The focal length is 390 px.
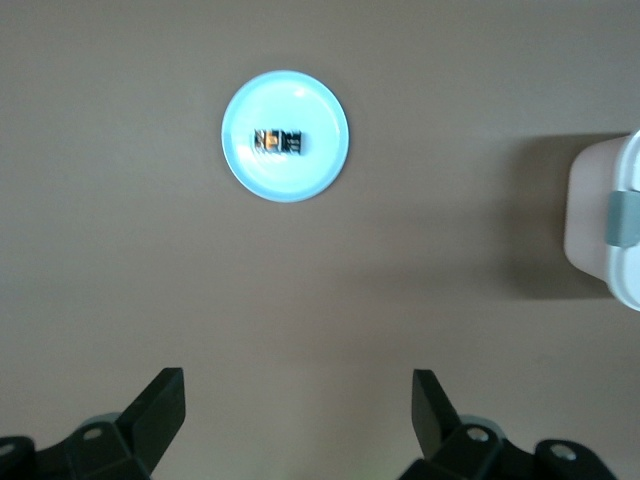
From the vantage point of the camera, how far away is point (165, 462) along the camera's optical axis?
0.677 m

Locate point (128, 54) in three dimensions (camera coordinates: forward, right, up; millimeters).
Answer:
(564, -286, 279)

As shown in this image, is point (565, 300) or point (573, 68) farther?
point (565, 300)

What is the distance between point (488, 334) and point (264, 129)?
0.484 meters

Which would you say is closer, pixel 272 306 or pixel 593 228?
pixel 593 228

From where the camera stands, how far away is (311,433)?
0.667m

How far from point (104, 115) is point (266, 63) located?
0.841 feet

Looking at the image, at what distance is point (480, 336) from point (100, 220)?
2.096 ft

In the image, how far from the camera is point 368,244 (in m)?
0.611

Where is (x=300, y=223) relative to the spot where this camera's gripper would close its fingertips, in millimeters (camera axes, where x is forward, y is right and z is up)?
(442, -25, 95)

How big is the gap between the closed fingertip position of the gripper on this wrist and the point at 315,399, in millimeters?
531

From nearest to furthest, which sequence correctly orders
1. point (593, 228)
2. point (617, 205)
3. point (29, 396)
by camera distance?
1. point (617, 205)
2. point (593, 228)
3. point (29, 396)

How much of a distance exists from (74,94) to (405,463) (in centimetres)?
80.5

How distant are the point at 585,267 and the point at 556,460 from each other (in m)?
0.571

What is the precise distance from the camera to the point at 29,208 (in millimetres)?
602

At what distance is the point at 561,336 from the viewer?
0.637 meters

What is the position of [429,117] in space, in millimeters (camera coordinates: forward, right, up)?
(579, 159, 190)

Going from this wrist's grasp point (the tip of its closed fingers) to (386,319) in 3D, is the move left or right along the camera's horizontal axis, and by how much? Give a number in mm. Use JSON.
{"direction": "right", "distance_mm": 113}

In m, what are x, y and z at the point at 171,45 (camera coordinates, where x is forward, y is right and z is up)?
(0.562, -0.222, 0.291)

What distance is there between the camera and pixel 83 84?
0.571 metres

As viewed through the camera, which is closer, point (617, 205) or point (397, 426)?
point (617, 205)

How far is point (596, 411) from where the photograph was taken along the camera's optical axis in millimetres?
660

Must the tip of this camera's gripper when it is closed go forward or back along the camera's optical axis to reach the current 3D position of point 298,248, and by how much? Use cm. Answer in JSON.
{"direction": "forward", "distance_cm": 44.8}

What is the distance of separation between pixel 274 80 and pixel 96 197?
0.329 m

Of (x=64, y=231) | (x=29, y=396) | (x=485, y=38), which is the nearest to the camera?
(x=485, y=38)

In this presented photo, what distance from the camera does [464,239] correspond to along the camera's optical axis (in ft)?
2.000

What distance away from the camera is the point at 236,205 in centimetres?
60.1
